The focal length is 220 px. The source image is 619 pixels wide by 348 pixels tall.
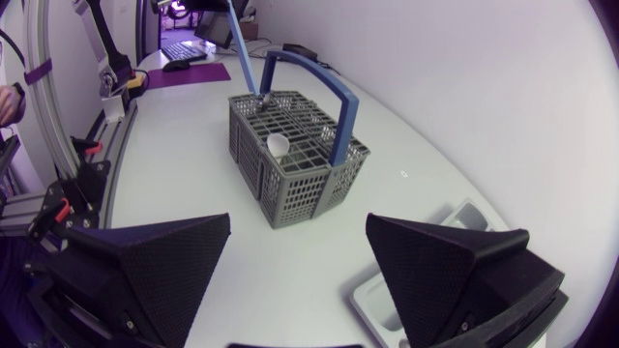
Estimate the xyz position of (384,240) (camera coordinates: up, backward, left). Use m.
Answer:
(-0.033, -0.085, -0.036)

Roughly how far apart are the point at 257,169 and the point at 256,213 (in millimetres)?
73

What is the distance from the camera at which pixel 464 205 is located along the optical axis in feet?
1.182

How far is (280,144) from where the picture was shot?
0.870ft

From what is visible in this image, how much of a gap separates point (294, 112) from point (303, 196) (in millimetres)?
147

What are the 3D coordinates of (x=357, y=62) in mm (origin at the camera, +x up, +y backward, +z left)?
(471, -929, -265)

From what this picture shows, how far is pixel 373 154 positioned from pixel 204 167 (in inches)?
15.55

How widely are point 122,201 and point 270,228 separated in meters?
0.264

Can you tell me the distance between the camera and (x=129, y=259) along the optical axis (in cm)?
3.5

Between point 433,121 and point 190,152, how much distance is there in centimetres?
74.2

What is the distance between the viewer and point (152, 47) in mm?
2957

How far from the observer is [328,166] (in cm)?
26.7

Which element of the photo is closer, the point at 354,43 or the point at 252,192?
the point at 252,192

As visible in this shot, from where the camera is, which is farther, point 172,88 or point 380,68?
point 380,68

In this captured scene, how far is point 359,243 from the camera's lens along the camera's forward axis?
32.7 centimetres

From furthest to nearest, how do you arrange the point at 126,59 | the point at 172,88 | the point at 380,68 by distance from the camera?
the point at 380,68 → the point at 172,88 → the point at 126,59

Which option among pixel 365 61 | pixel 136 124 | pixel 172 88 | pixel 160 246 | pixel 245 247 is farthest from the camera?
pixel 365 61

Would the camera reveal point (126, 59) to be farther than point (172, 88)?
No

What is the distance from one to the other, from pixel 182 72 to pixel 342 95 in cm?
80.2

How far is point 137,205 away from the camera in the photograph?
0.941 ft

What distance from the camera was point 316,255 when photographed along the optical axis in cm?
29.8

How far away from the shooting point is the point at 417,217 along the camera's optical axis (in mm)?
391

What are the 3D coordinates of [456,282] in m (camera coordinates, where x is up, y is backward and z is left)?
(-0.032, -0.041, -0.041)
